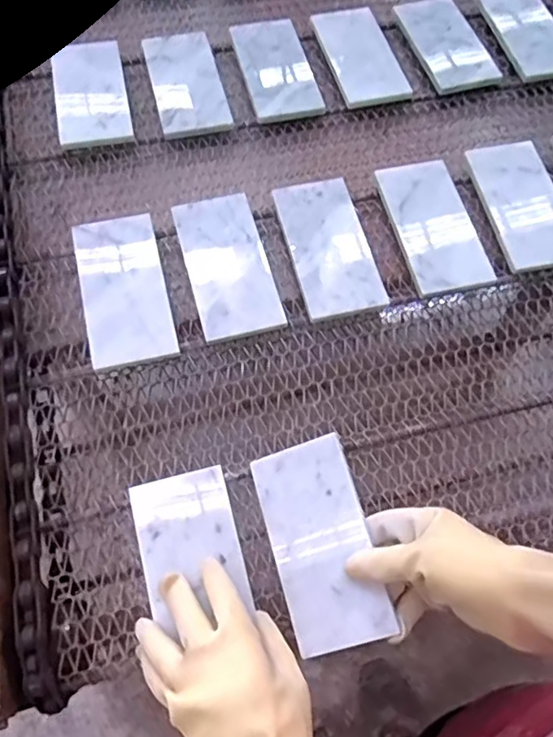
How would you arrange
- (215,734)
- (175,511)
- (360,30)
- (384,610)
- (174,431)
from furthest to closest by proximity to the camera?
(360,30)
(174,431)
(175,511)
(384,610)
(215,734)

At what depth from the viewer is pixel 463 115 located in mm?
706

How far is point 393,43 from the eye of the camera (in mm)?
770

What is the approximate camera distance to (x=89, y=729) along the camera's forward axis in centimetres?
105.5

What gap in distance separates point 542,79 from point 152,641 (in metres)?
0.79

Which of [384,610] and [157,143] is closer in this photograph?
[384,610]

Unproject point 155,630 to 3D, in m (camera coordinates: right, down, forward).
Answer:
(-0.089, 0.193, 0.430)

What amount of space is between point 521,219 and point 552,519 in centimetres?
30.5

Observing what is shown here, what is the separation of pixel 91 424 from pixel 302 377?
0.634ft

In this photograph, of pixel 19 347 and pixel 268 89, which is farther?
pixel 268 89

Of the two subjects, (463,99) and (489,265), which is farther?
(463,99)

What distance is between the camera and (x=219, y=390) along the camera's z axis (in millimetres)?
530

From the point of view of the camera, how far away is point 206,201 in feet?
1.99

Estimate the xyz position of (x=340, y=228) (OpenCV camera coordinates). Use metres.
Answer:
(0.065, -0.143, 0.595)

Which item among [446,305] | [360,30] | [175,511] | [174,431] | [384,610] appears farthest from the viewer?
[360,30]

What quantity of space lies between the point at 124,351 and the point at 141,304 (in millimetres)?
50

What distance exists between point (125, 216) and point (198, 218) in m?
0.07

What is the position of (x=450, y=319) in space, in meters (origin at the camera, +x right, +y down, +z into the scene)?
(0.170, -0.048, 0.567)

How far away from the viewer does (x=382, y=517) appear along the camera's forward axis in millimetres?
444

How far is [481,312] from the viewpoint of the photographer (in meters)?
0.57

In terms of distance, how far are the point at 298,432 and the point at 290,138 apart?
1.185 feet

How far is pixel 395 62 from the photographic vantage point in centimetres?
73.1

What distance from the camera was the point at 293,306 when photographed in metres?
0.57
